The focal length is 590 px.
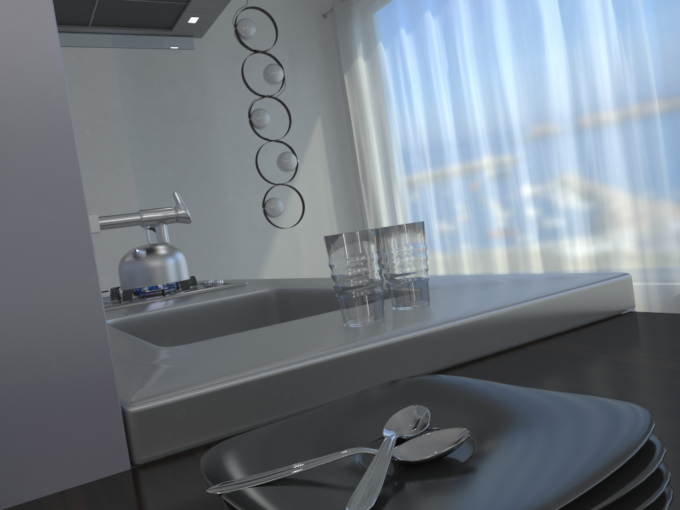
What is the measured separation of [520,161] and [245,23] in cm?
225

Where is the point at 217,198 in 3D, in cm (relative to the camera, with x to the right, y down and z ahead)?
(-103, -48, 496)

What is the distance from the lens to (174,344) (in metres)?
1.53

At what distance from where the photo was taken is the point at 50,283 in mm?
489

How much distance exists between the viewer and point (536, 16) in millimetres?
3526

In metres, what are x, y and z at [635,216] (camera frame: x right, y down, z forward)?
(1.55, -0.20, 3.10)

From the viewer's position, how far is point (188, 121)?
4870 millimetres

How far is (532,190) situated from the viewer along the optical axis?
3.65m

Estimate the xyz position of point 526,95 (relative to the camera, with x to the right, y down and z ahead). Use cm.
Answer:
(114, -97, 360)

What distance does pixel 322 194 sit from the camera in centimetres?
545

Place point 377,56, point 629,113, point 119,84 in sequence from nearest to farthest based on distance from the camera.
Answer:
point 629,113
point 119,84
point 377,56

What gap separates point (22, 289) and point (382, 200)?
479 cm

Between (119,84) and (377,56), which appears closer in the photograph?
(119,84)

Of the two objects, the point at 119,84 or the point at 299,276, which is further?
the point at 299,276

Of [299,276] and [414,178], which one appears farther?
[299,276]

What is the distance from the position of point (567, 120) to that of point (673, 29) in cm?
72

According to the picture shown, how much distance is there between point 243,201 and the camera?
5.07 metres

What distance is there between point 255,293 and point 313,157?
3916 mm

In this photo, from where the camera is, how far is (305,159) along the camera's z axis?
5382 mm

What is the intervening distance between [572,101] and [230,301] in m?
2.56

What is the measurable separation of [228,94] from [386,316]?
461 cm

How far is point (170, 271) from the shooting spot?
1.86 m

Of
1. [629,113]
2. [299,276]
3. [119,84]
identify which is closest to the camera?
[629,113]
